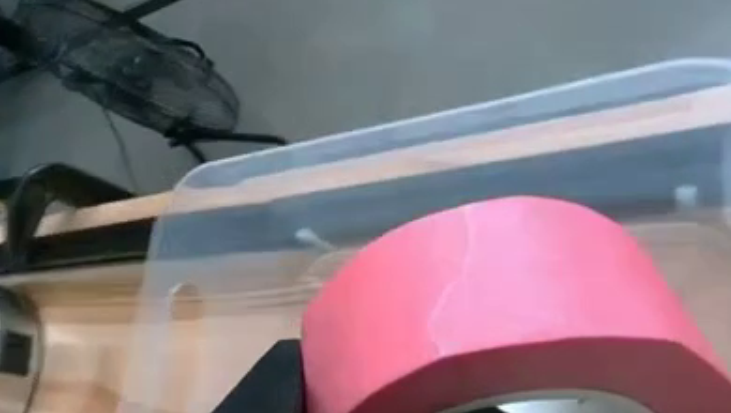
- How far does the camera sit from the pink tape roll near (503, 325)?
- The camera is 2.8 inches from the pink tape roll near (503, 325).
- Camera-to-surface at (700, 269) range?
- Its depth is about 8.1 inches.
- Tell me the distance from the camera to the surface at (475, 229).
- 3.4 inches.
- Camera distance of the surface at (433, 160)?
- Approximately 8.8 inches.
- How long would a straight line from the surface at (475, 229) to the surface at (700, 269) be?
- Around 6.0 inches, point to point.
